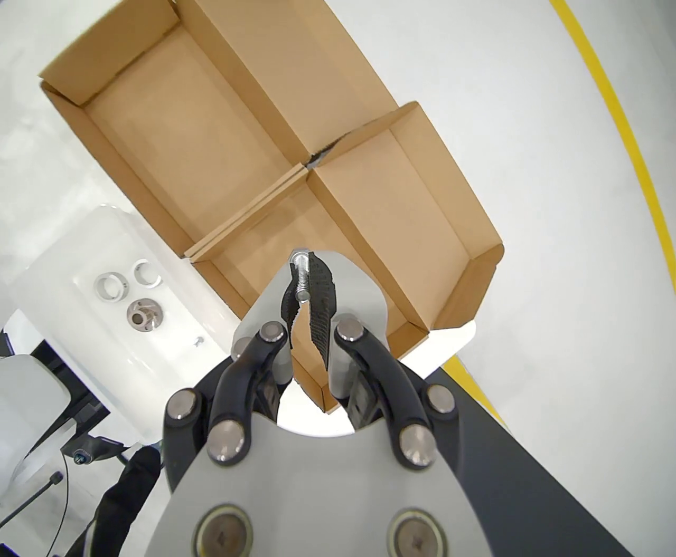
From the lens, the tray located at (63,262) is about 0.39 meters away.
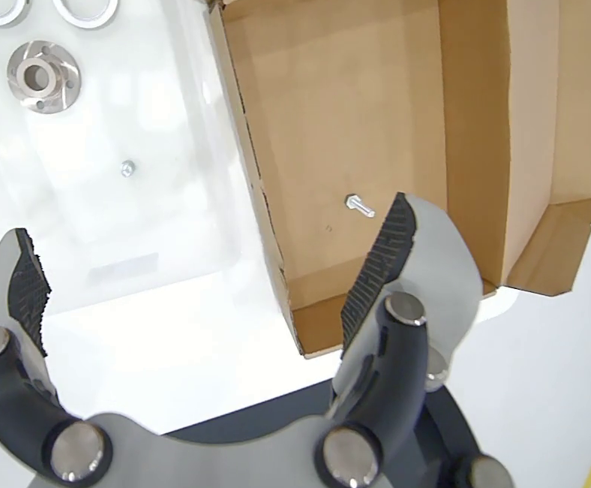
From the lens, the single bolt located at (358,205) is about 0.38 meters away.
